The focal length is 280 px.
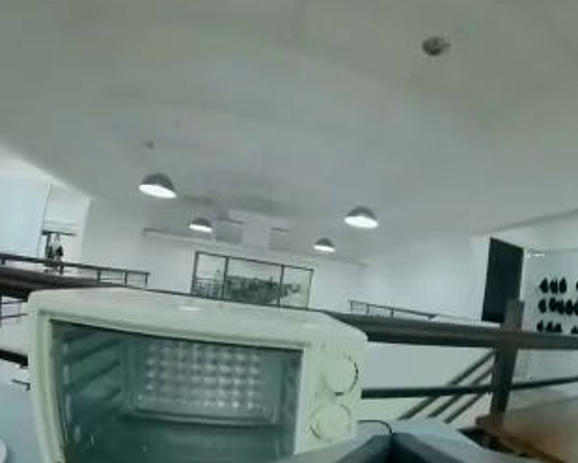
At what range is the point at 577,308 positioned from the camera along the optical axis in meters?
2.517

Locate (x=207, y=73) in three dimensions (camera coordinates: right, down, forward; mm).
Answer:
(-1024, -1860, 3407)

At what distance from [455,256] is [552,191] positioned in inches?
73.27

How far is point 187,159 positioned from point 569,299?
650.8 cm

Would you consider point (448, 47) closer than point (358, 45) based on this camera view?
Yes

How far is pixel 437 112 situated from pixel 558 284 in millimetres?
3177

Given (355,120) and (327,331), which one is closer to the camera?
(327,331)

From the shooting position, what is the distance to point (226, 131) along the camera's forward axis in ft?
14.136

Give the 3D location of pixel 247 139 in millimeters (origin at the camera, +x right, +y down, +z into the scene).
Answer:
(-647, -1363, 4394)

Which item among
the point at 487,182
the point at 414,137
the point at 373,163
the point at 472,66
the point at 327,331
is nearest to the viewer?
the point at 327,331

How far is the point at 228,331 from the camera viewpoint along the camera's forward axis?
31.3 cm

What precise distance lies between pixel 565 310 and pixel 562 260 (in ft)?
2.722

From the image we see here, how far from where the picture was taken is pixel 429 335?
735mm

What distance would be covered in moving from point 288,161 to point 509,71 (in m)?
3.330

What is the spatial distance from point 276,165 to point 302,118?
1.148m

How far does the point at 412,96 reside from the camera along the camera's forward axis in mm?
3011

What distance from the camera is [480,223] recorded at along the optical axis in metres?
2.904

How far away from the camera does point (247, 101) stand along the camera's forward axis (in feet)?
12.313

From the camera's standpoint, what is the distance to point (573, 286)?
2.691 meters

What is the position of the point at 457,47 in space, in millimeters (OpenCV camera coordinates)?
(1431, -1867, 2246)

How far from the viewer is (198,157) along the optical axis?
4.925 metres

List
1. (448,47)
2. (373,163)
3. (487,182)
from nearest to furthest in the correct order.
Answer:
(448,47) < (487,182) < (373,163)

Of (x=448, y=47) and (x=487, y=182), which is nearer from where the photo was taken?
(x=448, y=47)
